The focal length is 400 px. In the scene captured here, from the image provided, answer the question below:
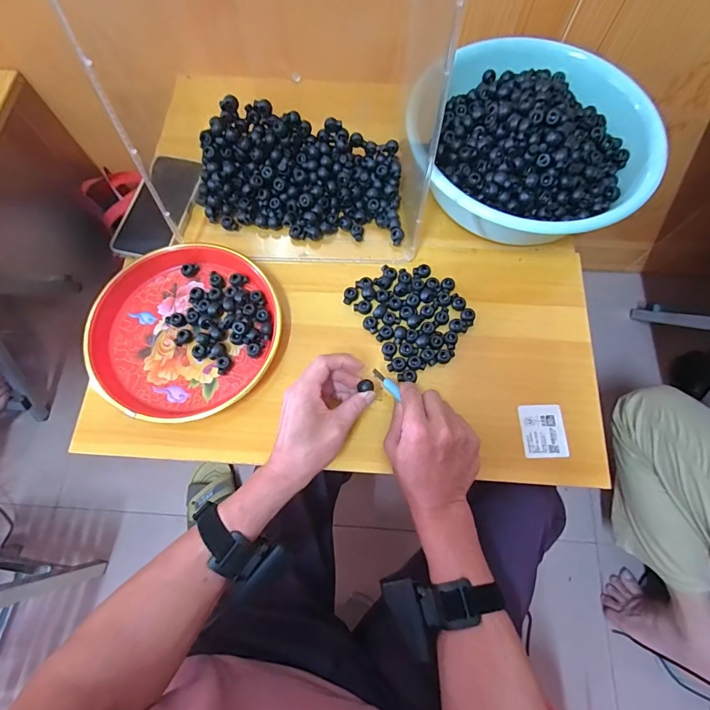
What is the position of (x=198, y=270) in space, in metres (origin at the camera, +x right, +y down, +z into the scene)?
(-0.199, -0.107, 0.502)

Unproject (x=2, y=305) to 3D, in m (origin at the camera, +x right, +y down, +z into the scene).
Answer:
(-0.780, -0.110, 0.874)

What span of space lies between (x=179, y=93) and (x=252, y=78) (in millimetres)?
109

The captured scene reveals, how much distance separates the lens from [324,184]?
1.650 ft

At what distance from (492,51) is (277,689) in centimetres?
73.5

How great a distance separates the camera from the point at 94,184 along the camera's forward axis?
30.29 inches

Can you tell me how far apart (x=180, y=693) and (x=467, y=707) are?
231 mm

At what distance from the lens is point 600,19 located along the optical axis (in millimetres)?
489

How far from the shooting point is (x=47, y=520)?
82.6 cm

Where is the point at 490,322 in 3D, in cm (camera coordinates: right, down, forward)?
(16.4, -3.9, 47.8)

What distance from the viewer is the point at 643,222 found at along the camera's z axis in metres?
0.812

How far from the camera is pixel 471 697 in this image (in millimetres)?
315

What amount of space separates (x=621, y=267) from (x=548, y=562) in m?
0.696

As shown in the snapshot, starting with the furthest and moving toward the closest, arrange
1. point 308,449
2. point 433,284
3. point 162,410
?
point 433,284 > point 162,410 > point 308,449

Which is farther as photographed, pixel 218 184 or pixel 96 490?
pixel 96 490

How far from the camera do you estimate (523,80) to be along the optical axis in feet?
1.527

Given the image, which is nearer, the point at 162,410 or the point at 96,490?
the point at 162,410

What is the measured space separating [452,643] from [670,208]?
87.5 cm

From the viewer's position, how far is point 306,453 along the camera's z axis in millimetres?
379

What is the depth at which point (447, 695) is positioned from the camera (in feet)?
1.083

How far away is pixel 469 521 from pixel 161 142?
2.129ft

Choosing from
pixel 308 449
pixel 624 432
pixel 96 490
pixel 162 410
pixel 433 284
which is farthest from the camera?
pixel 96 490

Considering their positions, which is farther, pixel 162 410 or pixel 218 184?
pixel 218 184
